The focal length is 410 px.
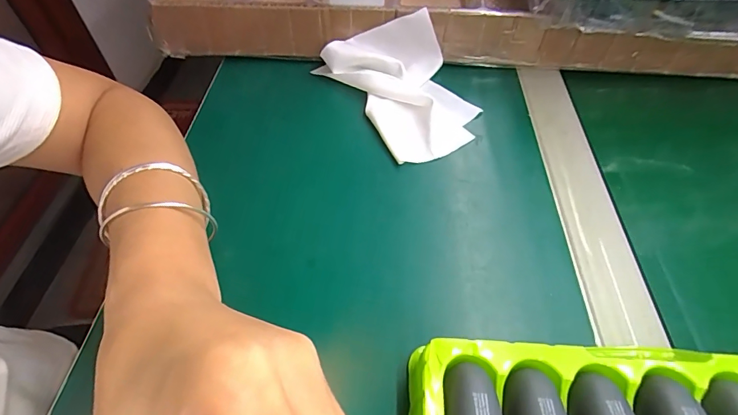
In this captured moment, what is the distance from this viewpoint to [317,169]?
33.6 centimetres

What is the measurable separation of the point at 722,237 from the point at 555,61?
308mm

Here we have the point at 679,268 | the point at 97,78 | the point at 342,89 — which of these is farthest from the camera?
the point at 679,268

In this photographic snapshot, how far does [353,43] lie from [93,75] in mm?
216

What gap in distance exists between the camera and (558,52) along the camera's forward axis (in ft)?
1.219

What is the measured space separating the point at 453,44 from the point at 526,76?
2.99 inches

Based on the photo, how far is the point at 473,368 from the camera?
0.664 ft

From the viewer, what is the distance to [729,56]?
36.4cm

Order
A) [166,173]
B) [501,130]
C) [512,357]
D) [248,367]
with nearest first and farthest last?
1. [248,367]
2. [512,357]
3. [166,173]
4. [501,130]

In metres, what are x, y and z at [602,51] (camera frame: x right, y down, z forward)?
(0.208, -0.139, 0.367)

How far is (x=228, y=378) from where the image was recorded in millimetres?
115

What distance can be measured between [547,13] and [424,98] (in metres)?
0.119

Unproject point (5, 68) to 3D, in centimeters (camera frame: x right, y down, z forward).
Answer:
(-20.4, -7.8, 22.2)

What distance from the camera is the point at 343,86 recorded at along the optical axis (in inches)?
15.18

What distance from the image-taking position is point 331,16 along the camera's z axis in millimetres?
378

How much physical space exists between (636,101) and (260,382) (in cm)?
44.1

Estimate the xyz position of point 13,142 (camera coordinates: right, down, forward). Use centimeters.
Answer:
(-20.7, -3.8, 23.1)

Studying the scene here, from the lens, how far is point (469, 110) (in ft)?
1.170

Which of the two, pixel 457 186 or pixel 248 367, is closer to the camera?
pixel 248 367

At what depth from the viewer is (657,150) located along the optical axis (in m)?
0.442

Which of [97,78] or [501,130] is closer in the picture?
[97,78]

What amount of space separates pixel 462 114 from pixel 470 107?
0.012 meters

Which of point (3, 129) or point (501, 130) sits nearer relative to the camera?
point (3, 129)
